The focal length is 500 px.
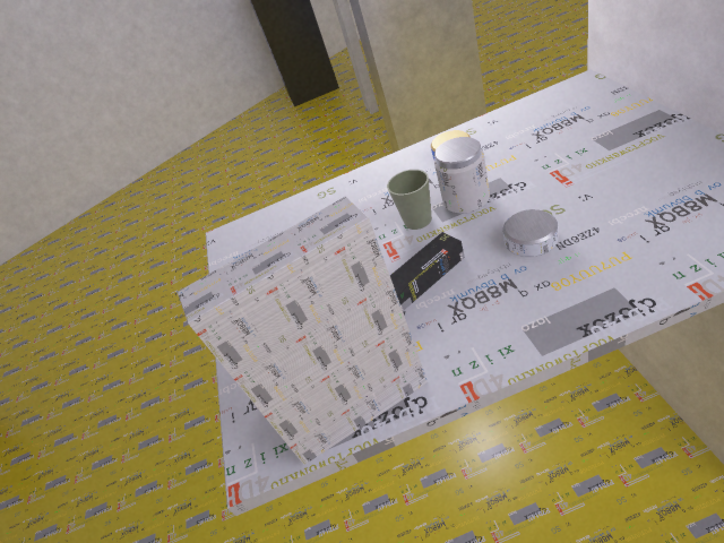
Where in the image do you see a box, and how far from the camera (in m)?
(310, 328), 0.545 m

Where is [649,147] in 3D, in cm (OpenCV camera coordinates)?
(52.4, -22.6, 91.8)

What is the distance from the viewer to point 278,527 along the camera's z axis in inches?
60.59

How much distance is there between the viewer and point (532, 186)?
93.6 cm

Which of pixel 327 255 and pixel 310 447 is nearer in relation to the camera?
pixel 327 255

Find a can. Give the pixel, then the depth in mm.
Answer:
(531, 233), 801 mm

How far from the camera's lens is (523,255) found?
2.663ft

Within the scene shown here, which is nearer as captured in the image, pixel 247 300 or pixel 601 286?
pixel 247 300

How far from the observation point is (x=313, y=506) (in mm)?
1555

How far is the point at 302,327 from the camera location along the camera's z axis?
538mm

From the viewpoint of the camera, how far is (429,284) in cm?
82.4

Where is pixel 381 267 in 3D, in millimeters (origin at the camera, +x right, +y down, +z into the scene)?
(21, -4, 547)

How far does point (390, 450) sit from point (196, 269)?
1.511m

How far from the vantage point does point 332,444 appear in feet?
2.206

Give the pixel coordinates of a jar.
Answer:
[462,174]

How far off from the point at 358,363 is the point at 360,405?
0.255 ft

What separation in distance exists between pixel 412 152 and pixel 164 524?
143.6 cm

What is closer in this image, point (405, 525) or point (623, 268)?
point (623, 268)

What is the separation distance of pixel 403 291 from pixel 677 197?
0.469 meters

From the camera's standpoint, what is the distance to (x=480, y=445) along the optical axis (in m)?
1.540
